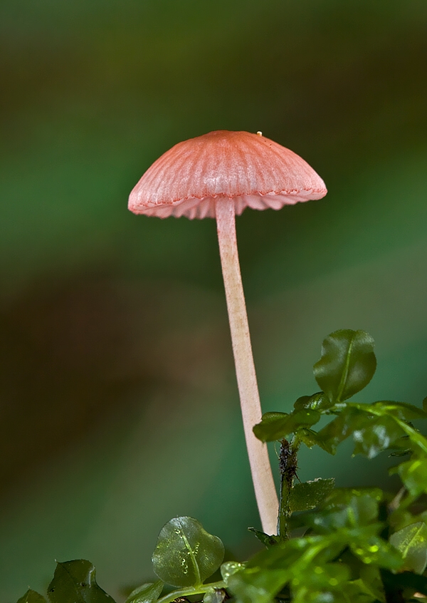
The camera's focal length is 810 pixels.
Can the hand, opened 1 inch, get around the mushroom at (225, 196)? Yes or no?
Yes
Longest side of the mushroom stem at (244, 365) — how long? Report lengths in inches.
1.1 inches
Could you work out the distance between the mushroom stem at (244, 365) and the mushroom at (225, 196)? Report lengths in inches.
0.6 inches
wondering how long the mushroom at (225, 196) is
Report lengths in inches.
1.3 inches
